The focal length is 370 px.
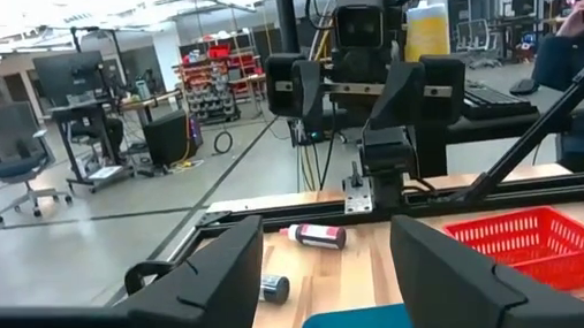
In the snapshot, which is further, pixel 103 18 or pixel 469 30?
pixel 103 18

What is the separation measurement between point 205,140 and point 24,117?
83.89 inches

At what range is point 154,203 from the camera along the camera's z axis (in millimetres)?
3424

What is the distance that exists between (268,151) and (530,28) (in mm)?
3436

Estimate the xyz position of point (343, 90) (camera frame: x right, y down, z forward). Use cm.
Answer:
(5.0, -7.1, 36.1)

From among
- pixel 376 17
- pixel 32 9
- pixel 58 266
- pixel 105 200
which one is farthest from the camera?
pixel 32 9

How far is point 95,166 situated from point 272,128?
7.363 ft

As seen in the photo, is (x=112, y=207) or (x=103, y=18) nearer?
(x=112, y=207)

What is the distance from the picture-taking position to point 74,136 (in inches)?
156.79

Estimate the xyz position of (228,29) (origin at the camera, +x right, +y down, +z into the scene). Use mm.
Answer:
(-881, -1877, 5195)

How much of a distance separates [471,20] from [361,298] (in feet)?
15.579

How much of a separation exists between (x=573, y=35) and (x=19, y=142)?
437.6 centimetres

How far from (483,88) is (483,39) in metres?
3.921

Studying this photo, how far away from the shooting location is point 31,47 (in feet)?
16.054

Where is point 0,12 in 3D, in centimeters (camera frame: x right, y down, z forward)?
(-364.6, -190.3, 465.8)

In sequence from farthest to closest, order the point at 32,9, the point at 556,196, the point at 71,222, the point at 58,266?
the point at 32,9
the point at 71,222
the point at 58,266
the point at 556,196

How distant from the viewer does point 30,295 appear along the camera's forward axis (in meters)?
2.289

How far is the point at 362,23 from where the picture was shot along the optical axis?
1.113 ft

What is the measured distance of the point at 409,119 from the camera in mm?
334

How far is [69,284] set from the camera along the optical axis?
7.625 ft

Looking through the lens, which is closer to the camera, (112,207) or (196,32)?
(112,207)

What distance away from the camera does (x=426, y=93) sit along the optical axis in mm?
335

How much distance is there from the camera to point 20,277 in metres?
2.525
